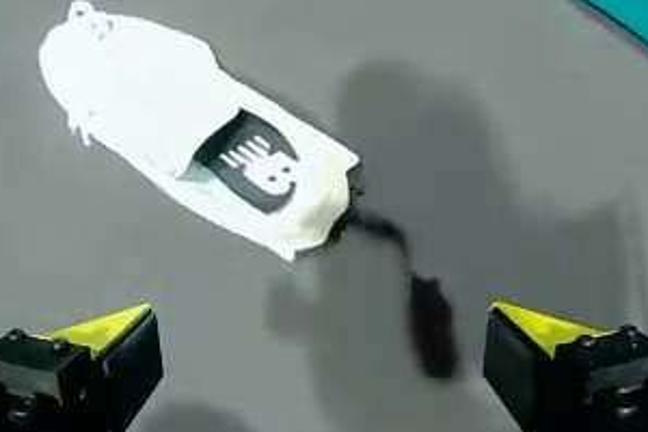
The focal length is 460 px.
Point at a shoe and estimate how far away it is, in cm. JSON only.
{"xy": [195, 128], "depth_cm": 26.1}
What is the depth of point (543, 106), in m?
0.337
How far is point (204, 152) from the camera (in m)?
0.319
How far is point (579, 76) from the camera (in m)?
0.336
